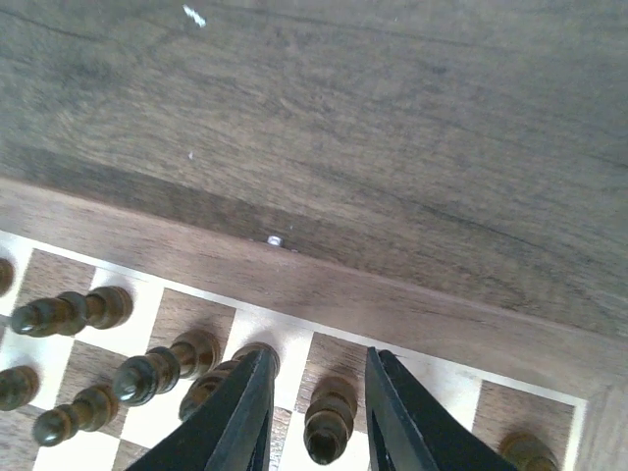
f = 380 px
Input: Quick sanity check: the point at (116, 255) more than 260mm out from the camera? Answer yes or no.
Output: No
Input: Roughly how far is the point at (29, 142) from the point at (199, 183) in the actual scene?
Output: 95mm
Input: Give me the range from the camera to the point at (457, 19).
Output: 174mm
Input: How far back from the lens is the point at (183, 323)?
Output: 148mm
